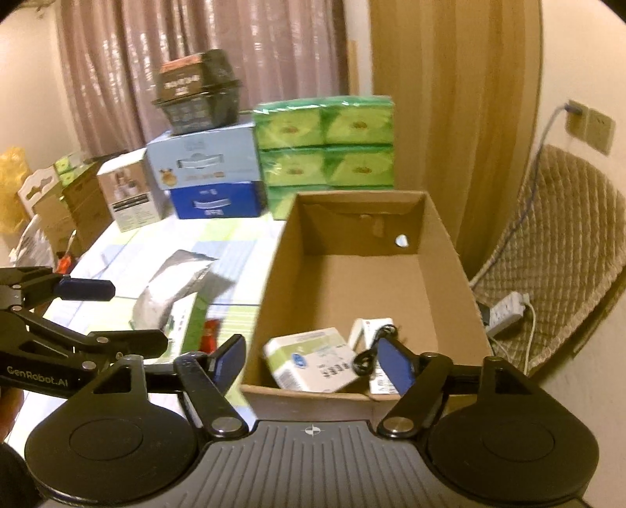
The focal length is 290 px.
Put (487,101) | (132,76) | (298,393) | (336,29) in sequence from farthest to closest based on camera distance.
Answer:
(132,76) → (336,29) → (487,101) → (298,393)

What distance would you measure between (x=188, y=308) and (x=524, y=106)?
959 millimetres

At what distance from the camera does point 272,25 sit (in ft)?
3.546

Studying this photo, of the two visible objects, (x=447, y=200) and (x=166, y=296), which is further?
(x=447, y=200)

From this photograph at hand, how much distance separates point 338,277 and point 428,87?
54.7cm

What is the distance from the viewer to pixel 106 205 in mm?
1302

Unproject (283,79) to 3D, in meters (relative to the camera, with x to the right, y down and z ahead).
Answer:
(-0.149, -0.989, 1.280)

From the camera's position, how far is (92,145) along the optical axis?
151.4 cm

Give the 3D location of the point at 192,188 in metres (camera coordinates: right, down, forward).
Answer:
(-0.281, -0.192, 0.634)

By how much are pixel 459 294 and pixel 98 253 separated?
801 millimetres

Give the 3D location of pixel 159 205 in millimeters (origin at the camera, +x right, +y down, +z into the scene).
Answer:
(-411, -176, 706)

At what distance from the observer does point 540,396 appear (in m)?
0.055

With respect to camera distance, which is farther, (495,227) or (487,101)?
(495,227)

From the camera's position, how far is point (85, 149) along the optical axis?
1484 mm

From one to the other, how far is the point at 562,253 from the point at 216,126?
2.746 feet

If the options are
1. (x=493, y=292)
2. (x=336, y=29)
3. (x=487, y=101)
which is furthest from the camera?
(x=336, y=29)

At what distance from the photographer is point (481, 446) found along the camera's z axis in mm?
44

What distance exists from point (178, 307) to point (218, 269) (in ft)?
0.488

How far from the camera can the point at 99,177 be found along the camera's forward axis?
1.871ft

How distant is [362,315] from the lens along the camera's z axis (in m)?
0.431

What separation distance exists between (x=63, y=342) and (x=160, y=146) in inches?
23.68

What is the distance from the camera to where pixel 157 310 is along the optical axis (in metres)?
0.418
